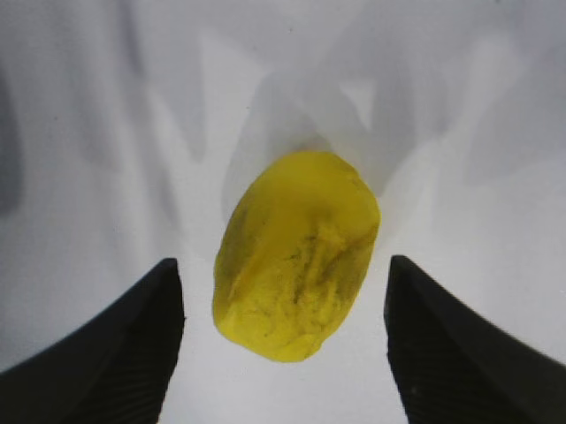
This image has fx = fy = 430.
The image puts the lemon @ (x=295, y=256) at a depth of 4.9 inches.
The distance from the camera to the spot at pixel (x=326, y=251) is 5.0 inches.
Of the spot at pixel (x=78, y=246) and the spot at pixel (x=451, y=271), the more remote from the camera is the spot at pixel (x=78, y=246).
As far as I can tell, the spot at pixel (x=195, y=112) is 6.8 inches from the camera.
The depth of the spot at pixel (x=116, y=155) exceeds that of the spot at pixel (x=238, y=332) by 1.8 inches.
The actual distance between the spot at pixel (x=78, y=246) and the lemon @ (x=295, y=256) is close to 5.0 inches.
